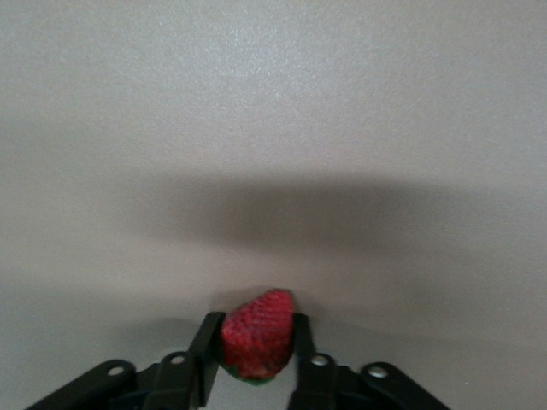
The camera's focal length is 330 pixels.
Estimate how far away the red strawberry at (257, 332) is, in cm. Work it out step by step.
Actual size ≈ 3.2 cm
Edge pixels: (257, 297), (257, 379)
Size in pixels = 379 − 297 = 82 px
Depth = focal length × actual size / size in pixels = 330 × 3.2 / 82 = 12.9 cm
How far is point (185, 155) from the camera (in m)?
0.137
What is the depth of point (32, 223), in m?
0.147
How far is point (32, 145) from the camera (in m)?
0.139
